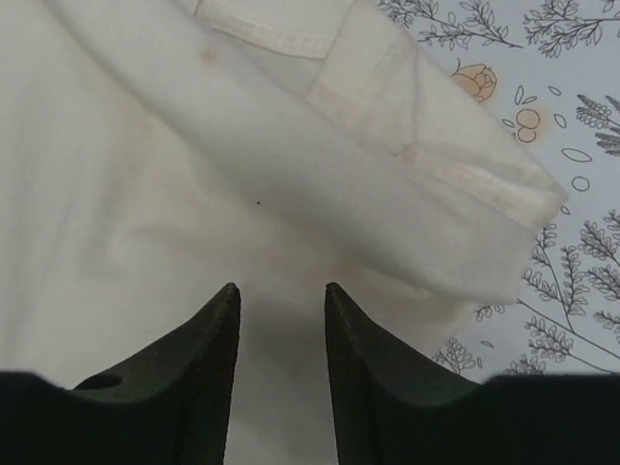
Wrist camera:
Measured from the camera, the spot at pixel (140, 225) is 18.6 cm away.
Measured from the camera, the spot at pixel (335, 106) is 19.2 cm away.
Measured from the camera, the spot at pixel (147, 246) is 18.6 cm away.
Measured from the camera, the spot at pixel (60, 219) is 18.6 cm away.
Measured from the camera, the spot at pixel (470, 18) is 19.8 cm away.
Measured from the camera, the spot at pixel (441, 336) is 18.0 cm away.
